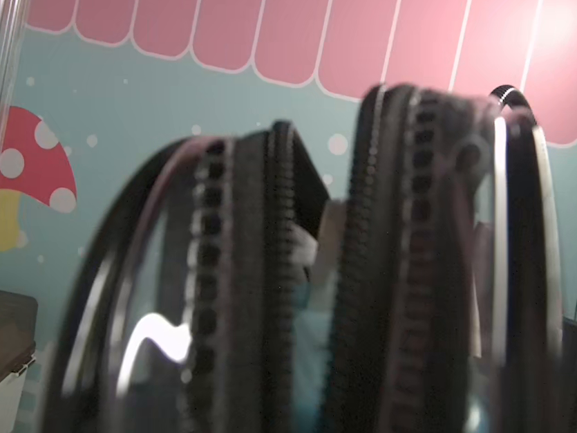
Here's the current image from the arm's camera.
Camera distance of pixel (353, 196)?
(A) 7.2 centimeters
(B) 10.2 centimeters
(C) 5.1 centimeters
(A) 7.2 centimeters
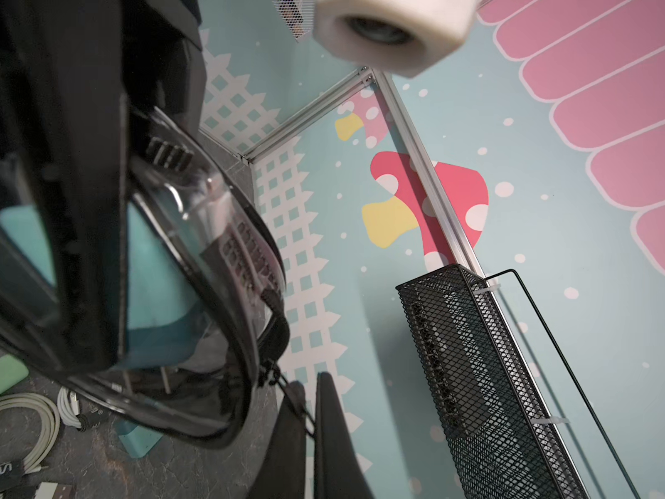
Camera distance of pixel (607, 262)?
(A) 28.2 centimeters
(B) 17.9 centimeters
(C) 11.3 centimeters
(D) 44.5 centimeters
(D) 44.5 centimeters
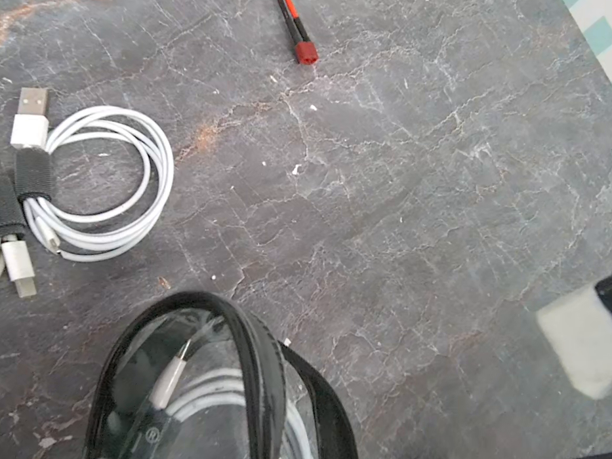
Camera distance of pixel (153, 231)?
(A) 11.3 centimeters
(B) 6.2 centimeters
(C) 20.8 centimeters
(C) 20.8 centimeters
